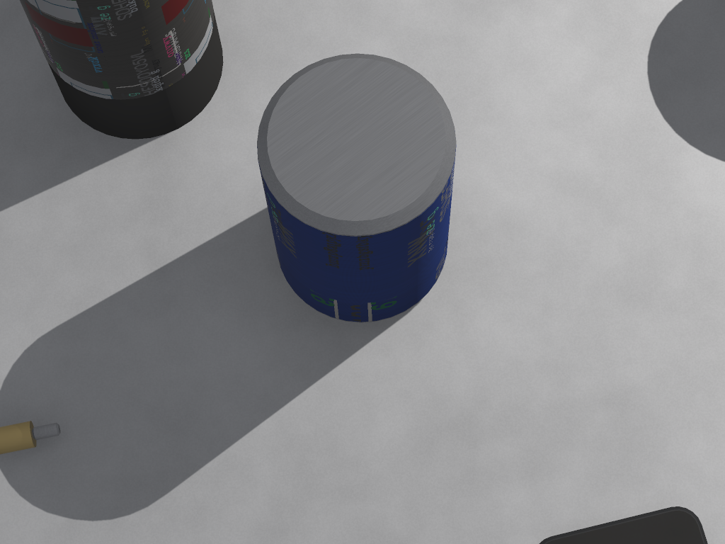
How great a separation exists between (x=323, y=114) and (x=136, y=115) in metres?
0.128

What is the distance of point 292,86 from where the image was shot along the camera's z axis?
0.581m

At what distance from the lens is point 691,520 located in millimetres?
625

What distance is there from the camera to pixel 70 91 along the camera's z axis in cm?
67.0

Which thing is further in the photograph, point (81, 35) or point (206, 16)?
point (206, 16)

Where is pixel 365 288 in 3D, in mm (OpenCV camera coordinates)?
(1, 7, 620)

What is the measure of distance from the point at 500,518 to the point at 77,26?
0.849 ft

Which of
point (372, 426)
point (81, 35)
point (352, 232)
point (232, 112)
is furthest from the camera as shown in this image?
point (232, 112)

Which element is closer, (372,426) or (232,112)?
(372,426)

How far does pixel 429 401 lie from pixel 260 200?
117 millimetres

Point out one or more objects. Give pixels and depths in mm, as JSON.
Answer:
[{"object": "plug", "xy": [25, 435], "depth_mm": 639}]

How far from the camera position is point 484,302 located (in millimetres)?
667

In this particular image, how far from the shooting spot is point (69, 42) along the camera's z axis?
616mm

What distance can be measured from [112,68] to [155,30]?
2.9cm

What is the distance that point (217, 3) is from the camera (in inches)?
28.31

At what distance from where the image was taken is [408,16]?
715 mm

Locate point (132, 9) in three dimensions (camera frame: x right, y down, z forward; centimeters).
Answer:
(-8.8, -10.0, 59.4)

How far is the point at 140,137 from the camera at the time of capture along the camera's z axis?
2.281 feet
